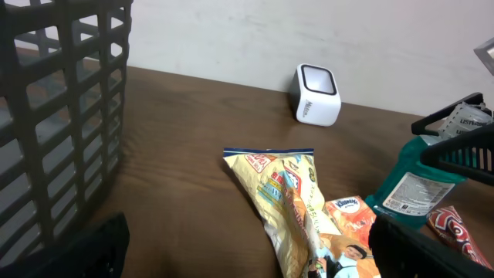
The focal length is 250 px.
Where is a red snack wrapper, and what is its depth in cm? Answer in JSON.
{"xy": [444, 222], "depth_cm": 32.4}
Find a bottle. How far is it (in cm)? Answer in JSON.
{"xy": [417, 184], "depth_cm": 28.6}
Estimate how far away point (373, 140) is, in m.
0.53
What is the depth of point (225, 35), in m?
0.55
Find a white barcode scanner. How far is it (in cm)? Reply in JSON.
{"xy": [314, 96], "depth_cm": 49.3}
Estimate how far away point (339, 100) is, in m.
0.50
